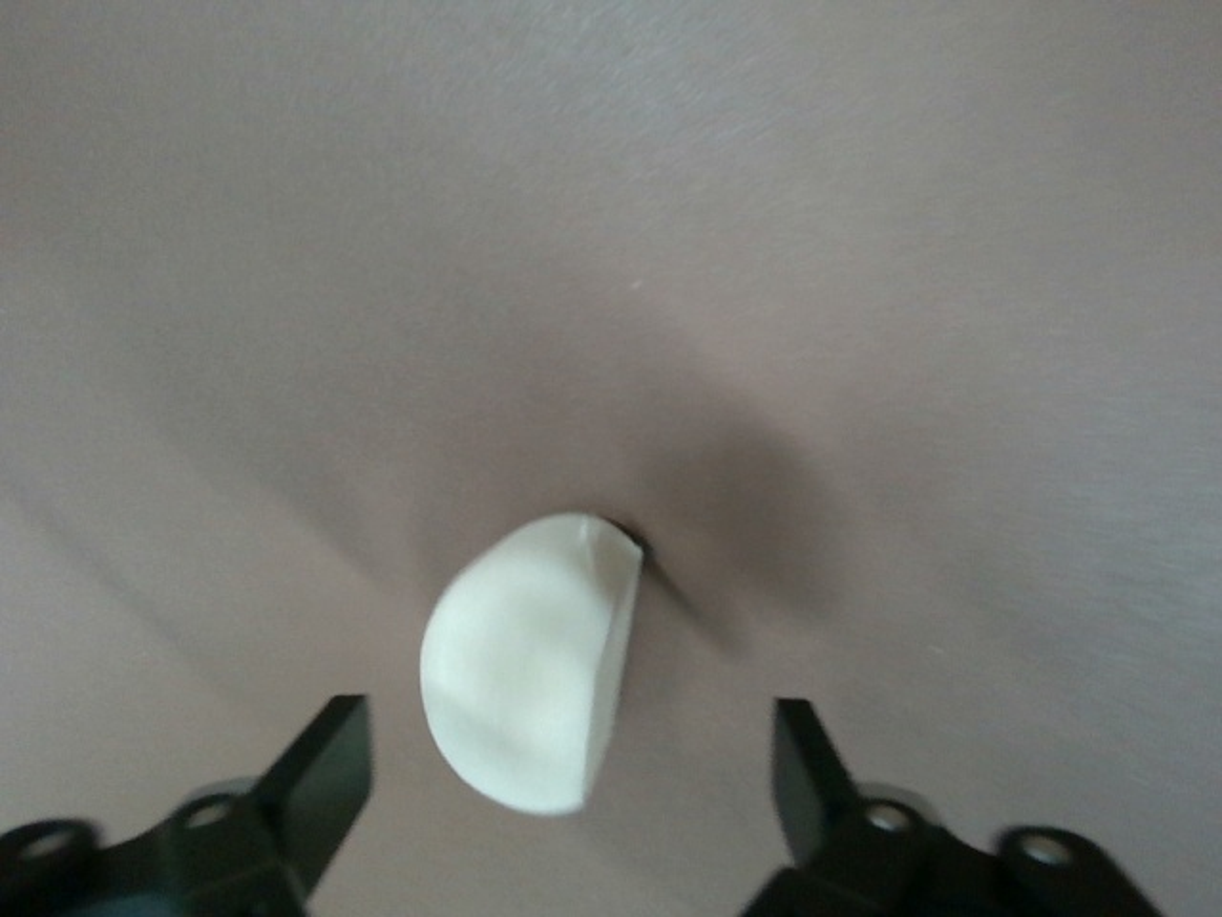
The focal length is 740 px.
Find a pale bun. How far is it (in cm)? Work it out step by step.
Position in the image: (531, 682)
Edges: (496, 802), (549, 516)
Span in the image = sqrt((549 - 496)^2 + (802 - 516)^2) = 291 px
Actual span ≈ 6.4 cm
Distance = focal length * actual span / span in the image = 740 * 6.4 / 291 = 16.3 cm
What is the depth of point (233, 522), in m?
0.210
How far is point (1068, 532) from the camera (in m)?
0.152
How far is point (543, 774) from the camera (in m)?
0.159
